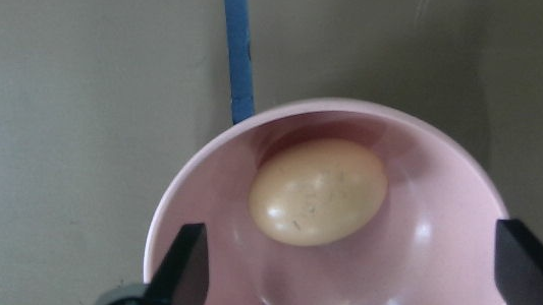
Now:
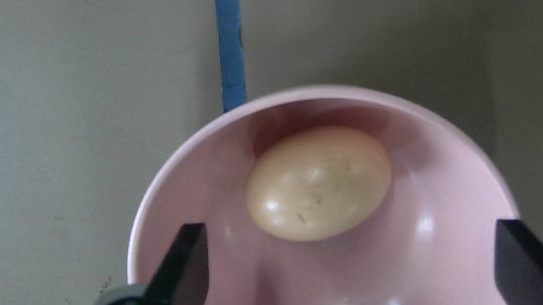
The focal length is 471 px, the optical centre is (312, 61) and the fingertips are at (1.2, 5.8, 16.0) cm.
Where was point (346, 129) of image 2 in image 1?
[343, 141]
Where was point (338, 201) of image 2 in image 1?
[335, 209]
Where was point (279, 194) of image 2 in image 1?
[281, 202]
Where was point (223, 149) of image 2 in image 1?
[231, 160]
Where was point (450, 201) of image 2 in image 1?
[447, 208]
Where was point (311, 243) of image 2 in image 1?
[313, 248]
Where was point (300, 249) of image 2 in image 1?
[303, 253]
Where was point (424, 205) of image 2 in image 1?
[422, 212]
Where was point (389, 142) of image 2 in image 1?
[387, 152]
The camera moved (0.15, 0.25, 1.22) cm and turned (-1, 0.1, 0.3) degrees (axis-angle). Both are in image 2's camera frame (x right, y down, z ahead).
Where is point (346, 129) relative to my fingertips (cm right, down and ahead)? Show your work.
Match in image 1: (343, 141)
Lens distortion: small
Corrected for the turn = (343, 141) rotated by (1, -0.1, -0.3) degrees = (342, 132)
Parallax in x = 342 - 346 = -4 px, too small to triangulate
Depth by eye ≈ 18.8 cm
Right of the camera = (x - centre x) × depth / focal length = (346 - 312) × 18.8 / 471 = 1.4 cm
Down from the camera = (y - centre y) × depth / focal length = (129 - 61) × 18.8 / 471 = 2.7 cm
From the fingertips = (right, down, depth) - fingertips = (1.4, 2.7, 18.8) - (1.2, 5.8, 16.0) = (0.2, -3.1, 2.8) cm
Would closing now pinch that exact spot? no
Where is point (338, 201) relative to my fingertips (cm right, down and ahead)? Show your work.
Match in image 1: (335, 209)
Lens distortion: small
Corrected for the turn = (335, 209) rotated by (1, -0.1, -0.3) degrees = (335, 200)
Parallax in x = 335 - 338 = -3 px, too small to triangulate
Depth by eye ≈ 18.1 cm
Right of the camera = (x - centre x) × depth / focal length = (338 - 312) × 18.1 / 471 = 1.0 cm
Down from the camera = (y - centre y) × depth / focal length = (201 - 61) × 18.1 / 471 = 5.4 cm
From the fingertips = (right, down, depth) - fingertips = (1.0, 5.4, 18.1) - (1.2, 5.8, 16.0) = (-0.2, -0.4, 2.1) cm
Would closing now pinch that exact spot? no
